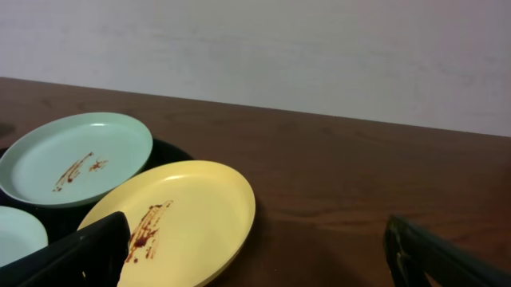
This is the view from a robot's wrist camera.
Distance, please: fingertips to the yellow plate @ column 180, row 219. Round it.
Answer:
21 cm
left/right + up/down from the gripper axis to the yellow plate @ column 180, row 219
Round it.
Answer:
left by 8 cm and down by 12 cm
